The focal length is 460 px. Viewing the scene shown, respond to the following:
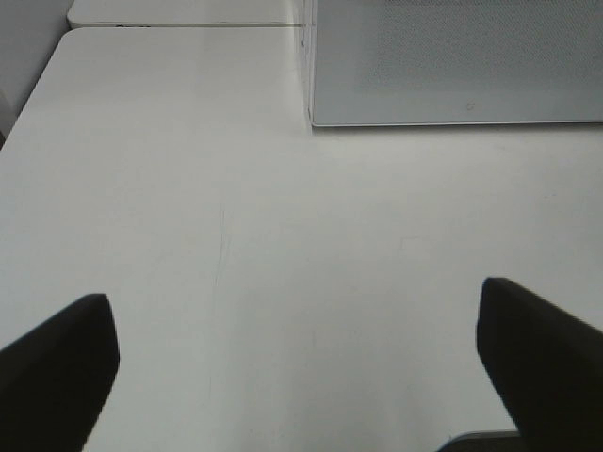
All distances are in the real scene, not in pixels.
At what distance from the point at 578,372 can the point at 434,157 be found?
0.458 metres

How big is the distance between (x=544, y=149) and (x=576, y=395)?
1.677 feet

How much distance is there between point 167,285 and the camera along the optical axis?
41.4 centimetres

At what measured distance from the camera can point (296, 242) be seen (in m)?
0.445

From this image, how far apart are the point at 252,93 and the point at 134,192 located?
205 millimetres

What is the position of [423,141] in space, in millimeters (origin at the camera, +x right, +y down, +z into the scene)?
(143, -74, 539)

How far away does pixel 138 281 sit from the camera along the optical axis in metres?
0.416

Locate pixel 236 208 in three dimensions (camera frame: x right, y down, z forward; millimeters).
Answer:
(-65, 3, 472)

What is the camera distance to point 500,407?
1.148 feet

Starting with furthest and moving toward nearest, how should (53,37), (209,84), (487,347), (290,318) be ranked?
(53,37)
(209,84)
(290,318)
(487,347)

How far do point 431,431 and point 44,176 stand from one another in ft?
1.453

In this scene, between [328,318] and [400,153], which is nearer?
[328,318]

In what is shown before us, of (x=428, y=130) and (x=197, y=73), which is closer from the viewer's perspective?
(x=428, y=130)

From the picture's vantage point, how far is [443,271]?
1.397 ft

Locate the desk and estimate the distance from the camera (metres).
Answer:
[283, 235], 0.450 metres

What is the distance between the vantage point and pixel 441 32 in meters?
0.457

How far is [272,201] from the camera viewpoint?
47.8cm

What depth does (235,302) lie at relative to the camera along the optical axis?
15.88 inches
